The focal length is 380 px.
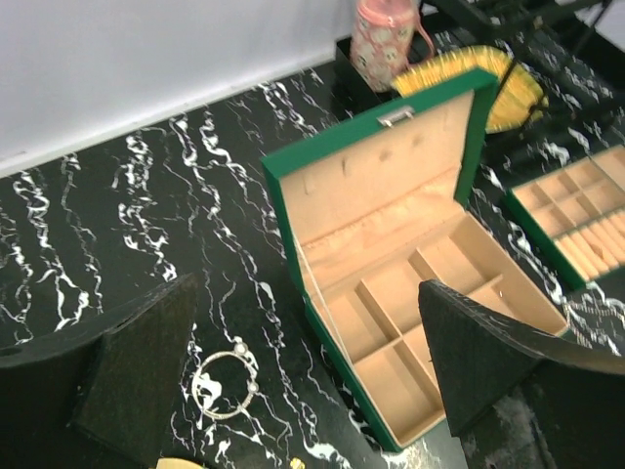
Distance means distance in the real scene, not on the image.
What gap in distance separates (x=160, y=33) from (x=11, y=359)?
57.2 cm

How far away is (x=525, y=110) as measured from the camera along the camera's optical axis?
57.3cm

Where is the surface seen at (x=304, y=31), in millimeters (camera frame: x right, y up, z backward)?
(-16, 348, -639)

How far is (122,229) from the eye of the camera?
0.512 m

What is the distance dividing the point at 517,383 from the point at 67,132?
2.195 feet

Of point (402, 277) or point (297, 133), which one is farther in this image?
point (297, 133)

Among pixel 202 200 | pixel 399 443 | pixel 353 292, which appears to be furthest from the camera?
pixel 202 200

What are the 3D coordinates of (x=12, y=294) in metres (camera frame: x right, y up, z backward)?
(-0.374, -0.070, -0.466)

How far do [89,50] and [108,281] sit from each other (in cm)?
30.4

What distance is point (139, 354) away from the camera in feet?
0.324

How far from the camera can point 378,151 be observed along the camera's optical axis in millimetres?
351

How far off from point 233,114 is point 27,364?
1.977ft

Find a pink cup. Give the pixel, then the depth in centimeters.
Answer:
(383,40), 53.1 centimeters

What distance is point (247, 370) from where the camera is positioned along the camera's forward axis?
1.411 ft

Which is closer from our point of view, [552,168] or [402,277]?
[402,277]

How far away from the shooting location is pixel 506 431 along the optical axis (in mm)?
82

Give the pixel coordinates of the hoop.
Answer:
(226, 382)

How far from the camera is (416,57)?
66.8 centimetres

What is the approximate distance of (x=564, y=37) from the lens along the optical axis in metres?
0.669
